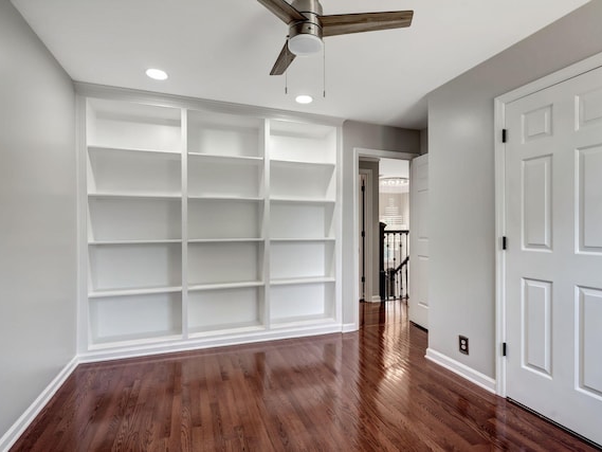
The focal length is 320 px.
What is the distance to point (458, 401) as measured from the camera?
2.20 m

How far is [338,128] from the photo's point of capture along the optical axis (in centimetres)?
365

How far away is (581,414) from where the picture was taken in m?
1.81

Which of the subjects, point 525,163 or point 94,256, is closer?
point 525,163

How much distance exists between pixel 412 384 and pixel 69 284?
287 cm

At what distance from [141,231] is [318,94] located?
7.19ft

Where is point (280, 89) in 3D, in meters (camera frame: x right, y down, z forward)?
(-0.18, -1.22, 2.84)

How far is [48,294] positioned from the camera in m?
2.20

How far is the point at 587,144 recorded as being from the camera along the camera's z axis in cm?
178

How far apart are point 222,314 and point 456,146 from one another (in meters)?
2.84

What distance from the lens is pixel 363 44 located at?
2.15m

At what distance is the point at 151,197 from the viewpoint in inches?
117

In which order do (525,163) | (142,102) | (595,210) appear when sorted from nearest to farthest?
(595,210), (525,163), (142,102)

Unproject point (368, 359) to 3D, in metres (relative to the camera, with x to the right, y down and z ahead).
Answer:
(0.62, 1.22, 2.90)

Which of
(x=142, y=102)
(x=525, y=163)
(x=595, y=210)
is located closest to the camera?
(x=595, y=210)

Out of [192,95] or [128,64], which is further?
[192,95]

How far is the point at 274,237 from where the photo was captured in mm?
3660

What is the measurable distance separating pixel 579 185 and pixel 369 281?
3.58 metres

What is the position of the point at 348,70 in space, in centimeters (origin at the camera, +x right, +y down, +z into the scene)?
(37, -122, 250)

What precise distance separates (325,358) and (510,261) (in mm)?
1731

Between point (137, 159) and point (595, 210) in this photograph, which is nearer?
point (595, 210)

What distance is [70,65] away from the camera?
94.7 inches

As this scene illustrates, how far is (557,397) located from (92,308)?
3670 mm
